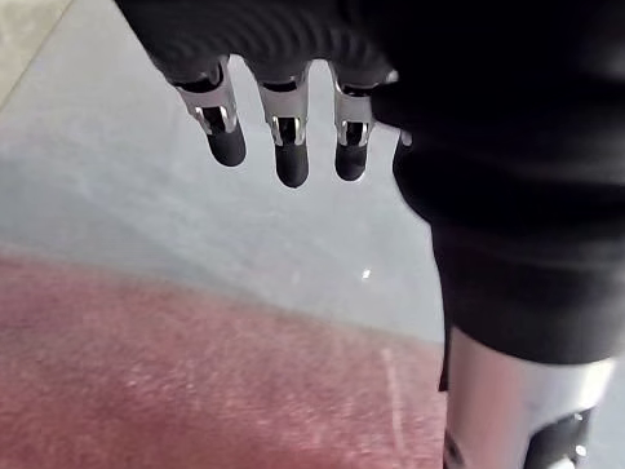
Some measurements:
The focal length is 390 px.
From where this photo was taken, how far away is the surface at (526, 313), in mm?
61 mm

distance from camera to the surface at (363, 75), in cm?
11.6 cm

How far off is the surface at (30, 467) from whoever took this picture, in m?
0.132 m

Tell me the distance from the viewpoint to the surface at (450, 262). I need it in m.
0.067 m

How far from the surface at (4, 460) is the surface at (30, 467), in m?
0.008 m

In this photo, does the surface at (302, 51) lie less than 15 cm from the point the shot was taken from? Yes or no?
yes

